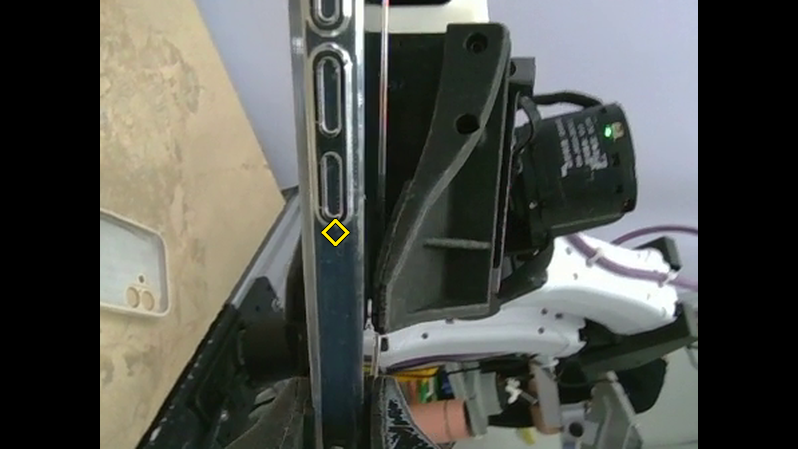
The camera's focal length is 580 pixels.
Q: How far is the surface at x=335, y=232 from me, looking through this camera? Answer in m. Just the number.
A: 0.103
